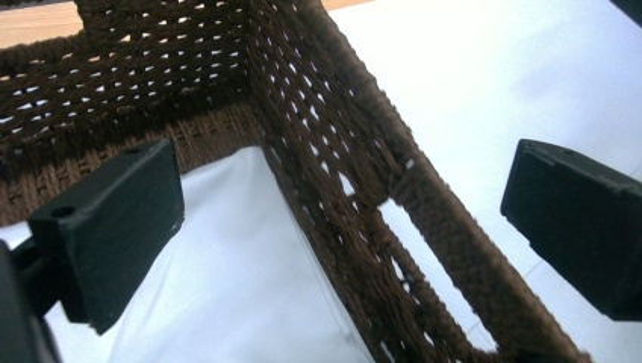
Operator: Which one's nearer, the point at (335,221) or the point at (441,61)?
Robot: the point at (335,221)
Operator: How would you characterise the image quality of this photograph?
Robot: The image is somewhat soft and grainy, with very bright pale areas.
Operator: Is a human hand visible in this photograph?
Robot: No, a human hand is not visible.
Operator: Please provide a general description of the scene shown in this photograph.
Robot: A dark brown woven basket with an elongated opening in one side stands on a white surface, and smooth white material is visible inside it. Two black gripper fingers extend into view, one over the interior of the basket and the other outside it. A strip of light wood-coloured surface appears along the top edge.
